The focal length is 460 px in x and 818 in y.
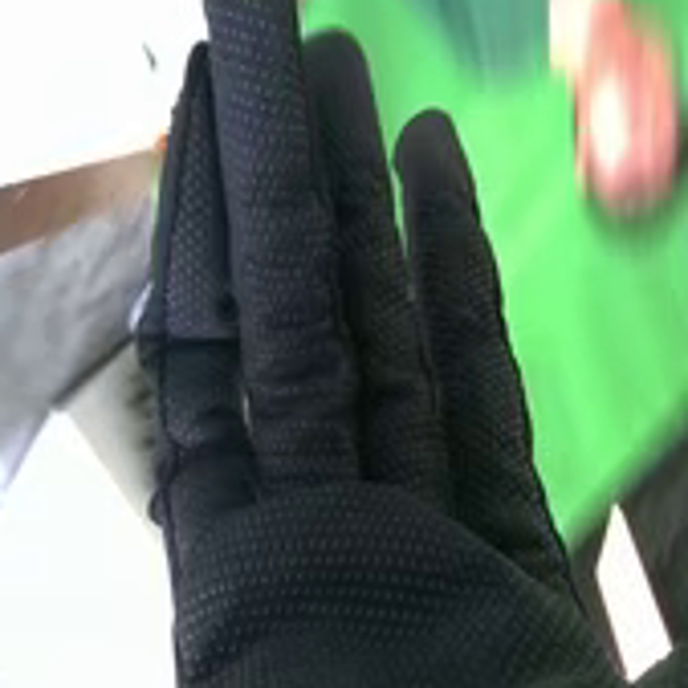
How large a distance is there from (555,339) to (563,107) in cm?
31.9

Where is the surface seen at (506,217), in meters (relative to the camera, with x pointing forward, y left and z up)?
(1.103, -0.403, 0.175)

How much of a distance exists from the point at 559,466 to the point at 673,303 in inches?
13.89

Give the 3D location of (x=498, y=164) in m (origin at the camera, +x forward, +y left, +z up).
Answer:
(1.091, -0.379, 0.246)

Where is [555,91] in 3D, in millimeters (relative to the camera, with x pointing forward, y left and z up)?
(1041, -501, 335)

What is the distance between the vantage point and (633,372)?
43.20 inches

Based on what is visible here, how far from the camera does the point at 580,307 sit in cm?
109.8

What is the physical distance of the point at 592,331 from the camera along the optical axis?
1.100m

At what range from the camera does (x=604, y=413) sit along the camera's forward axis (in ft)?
3.687

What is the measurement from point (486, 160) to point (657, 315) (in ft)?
1.547

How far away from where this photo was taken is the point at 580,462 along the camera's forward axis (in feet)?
3.786

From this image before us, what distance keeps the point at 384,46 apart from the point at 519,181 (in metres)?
0.381

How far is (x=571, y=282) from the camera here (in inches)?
43.05

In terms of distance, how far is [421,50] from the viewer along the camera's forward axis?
1.104 m

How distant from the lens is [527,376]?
1147mm

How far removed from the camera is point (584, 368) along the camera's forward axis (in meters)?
1.117

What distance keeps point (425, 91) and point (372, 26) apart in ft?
0.535
